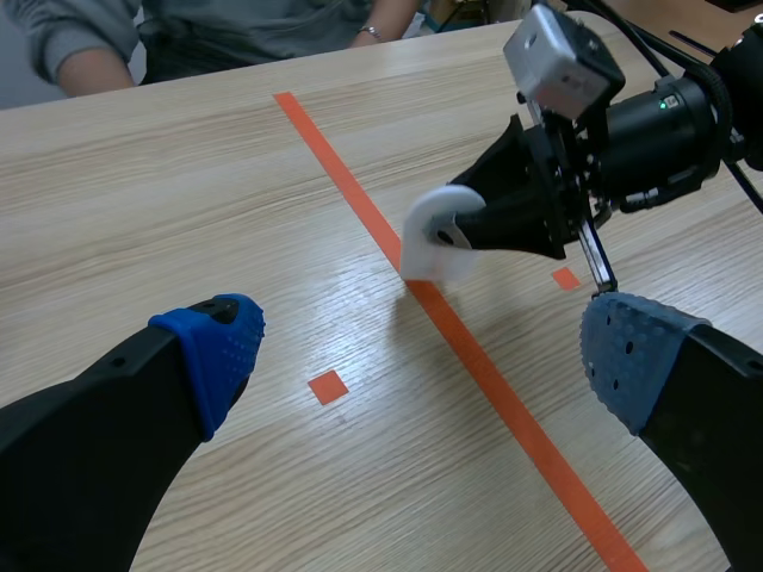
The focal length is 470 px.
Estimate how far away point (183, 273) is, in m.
0.350
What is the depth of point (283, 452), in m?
0.281
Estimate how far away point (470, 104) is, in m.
0.527
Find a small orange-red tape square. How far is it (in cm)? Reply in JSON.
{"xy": [327, 386], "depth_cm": 30.9}
